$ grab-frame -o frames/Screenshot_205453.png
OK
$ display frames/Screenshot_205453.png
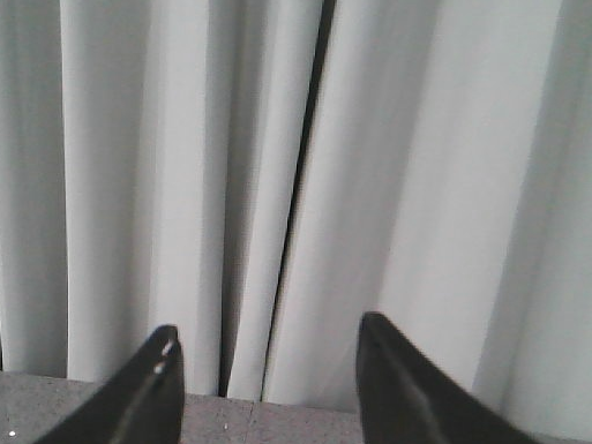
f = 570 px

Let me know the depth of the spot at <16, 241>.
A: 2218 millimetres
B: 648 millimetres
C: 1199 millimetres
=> B
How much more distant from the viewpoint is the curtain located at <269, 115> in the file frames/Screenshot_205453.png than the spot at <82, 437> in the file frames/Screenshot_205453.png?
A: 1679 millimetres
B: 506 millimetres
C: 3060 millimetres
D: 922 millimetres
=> B
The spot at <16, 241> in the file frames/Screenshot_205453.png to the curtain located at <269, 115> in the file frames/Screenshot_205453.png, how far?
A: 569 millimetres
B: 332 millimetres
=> B
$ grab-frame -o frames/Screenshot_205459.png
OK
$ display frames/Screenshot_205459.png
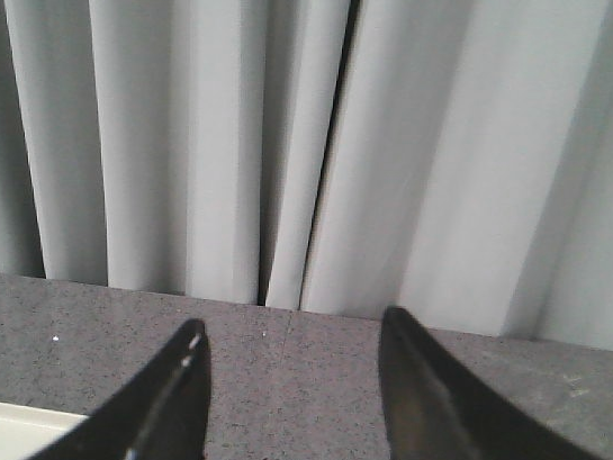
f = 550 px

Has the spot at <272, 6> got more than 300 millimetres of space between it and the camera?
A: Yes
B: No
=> A
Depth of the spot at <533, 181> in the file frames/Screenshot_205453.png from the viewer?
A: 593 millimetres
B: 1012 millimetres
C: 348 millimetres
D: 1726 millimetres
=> A
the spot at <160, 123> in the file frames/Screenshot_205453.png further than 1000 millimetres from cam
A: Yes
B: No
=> B
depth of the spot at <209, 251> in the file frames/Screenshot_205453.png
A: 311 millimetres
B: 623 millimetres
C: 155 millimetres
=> B
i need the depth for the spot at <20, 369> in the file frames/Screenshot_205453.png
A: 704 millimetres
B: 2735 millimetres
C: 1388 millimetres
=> A
